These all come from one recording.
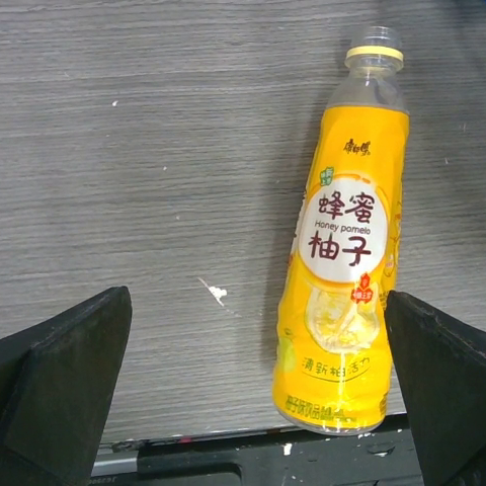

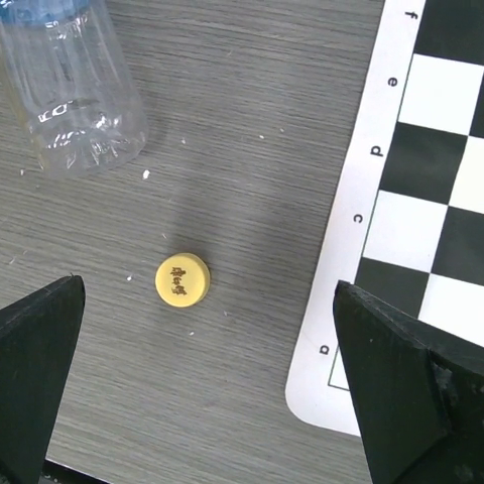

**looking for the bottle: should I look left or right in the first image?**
right

